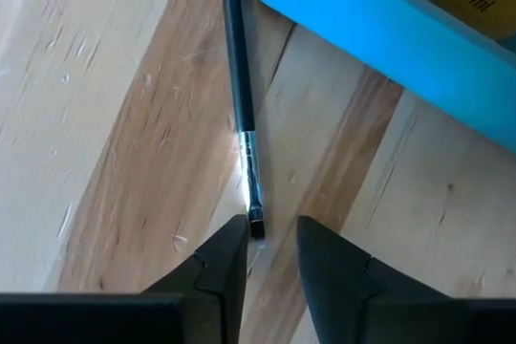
Input: The yellow bottle at column 498, row 22: move left or right to align with the gripper?
Output: left
Input: From the viewpoint of the camera, is the thin paintbrush at column 241, row 63 to the right or left of the yellow bottle at column 498, row 22?
Output: left
Input: Gripper should approach the thin paintbrush at column 241, row 63. Up or down in the image?
Output: up
